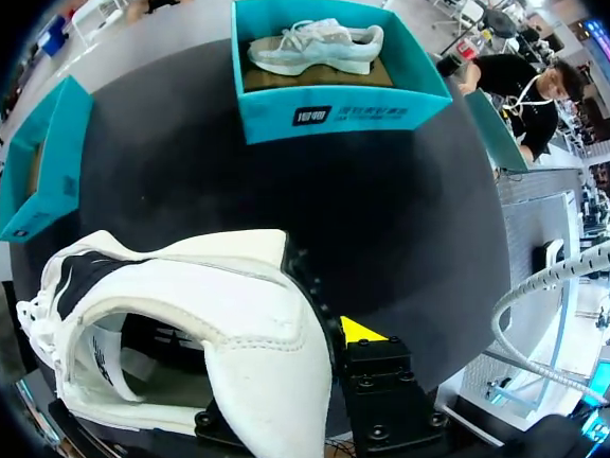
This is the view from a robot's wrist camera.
**Question:** Give the depth of pixel 413,304 relative to the camera.
**Answer:** Roughly 0.397 m.

**Question:** Checking: how far is pixel 208,186 from my camera right now?
**Answer:** That's 0.350 m.

**Question:** I'm checking: pixel 430,370 further than 0.81 m from the camera? Answer yes or no.
**Answer:** No

**Question:** Which one's nearer, pixel 438,189 or pixel 218,175?
**Answer:** It's pixel 218,175.

**Question:** what is distance of pixel 440,198 to the camera
**Answer:** Roughly 0.430 m from the viewpoint.

**Question:** Give me the depth of pixel 402,254.
**Answer:** 0.401 m from the camera.

**Question:** Could you tell me how far apart pixel 402,254 and pixel 430,370 really are?
**Answer:** It's about 0.311 m.

